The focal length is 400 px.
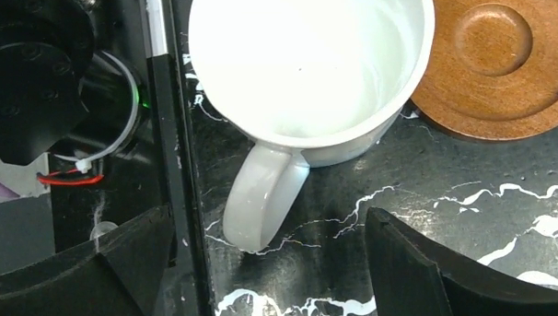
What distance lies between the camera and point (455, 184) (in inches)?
8.28

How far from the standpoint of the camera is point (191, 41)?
14.3 cm

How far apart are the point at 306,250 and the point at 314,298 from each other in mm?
26

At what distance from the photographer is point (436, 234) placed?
208mm

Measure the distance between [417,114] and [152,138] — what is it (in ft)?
0.50

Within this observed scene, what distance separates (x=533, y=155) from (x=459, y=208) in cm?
4.8

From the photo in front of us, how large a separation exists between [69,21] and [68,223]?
142mm

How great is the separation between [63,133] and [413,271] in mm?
151

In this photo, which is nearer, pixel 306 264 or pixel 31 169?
pixel 306 264

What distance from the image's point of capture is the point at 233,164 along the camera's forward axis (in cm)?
23.0

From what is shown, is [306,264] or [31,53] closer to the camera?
[31,53]

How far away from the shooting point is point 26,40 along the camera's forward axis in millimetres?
129

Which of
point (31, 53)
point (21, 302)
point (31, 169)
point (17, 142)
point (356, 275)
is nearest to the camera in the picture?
point (21, 302)

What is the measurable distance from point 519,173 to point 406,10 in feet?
0.39

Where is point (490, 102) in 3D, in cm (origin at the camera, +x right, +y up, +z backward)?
(11.0, 2.9, -20.5)

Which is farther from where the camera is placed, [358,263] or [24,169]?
[24,169]

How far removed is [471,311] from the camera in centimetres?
6.4

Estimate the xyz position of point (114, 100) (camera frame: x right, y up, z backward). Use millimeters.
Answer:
(-86, 30, -212)

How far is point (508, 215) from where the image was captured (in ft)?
0.67

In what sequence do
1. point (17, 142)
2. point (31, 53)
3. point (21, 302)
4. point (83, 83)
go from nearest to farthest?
point (21, 302) → point (31, 53) → point (17, 142) → point (83, 83)

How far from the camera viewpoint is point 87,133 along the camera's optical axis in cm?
20.6

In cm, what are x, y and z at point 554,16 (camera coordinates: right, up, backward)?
(14.5, 7.4, -20.7)

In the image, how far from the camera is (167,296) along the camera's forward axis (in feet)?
0.75
